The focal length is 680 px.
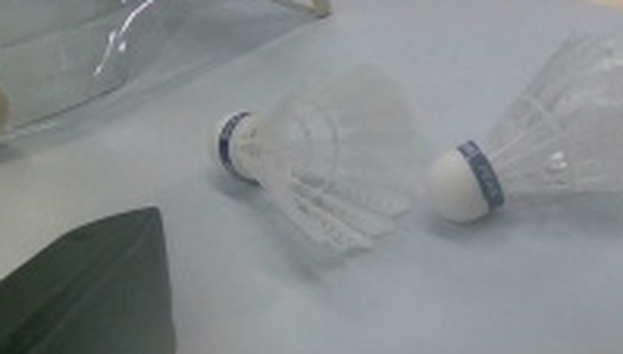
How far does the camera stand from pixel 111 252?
7.5 centimetres

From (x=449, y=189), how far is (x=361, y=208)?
0.124ft

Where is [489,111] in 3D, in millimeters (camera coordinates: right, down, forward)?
(80, -29, 296)

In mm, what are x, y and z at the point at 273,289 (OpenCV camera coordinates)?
(-11, 37, 225)

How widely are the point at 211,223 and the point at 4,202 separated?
0.086 metres

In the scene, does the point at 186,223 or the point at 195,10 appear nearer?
the point at 186,223

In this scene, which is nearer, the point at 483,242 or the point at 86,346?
the point at 86,346

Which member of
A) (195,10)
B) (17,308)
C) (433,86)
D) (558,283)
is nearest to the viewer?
(17,308)

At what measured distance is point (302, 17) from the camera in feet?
1.318

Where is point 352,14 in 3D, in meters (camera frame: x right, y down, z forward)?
(0.025, -0.094, 0.398)

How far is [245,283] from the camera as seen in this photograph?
0.753ft

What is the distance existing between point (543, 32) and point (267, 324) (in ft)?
0.759

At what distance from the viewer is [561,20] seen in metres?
0.362

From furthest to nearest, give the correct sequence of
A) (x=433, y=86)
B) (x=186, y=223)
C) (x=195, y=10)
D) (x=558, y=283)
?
(x=195, y=10) > (x=433, y=86) > (x=186, y=223) > (x=558, y=283)

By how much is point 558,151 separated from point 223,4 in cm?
26.5

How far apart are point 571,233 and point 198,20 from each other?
26.5 centimetres

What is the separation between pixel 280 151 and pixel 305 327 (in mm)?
67

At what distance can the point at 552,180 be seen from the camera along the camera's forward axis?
22.4 centimetres

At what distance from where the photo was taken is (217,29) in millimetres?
399

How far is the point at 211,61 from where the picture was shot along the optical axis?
36.6cm

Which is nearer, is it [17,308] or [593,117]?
[17,308]

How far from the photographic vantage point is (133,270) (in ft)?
0.250

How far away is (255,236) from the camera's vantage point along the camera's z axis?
0.815ft
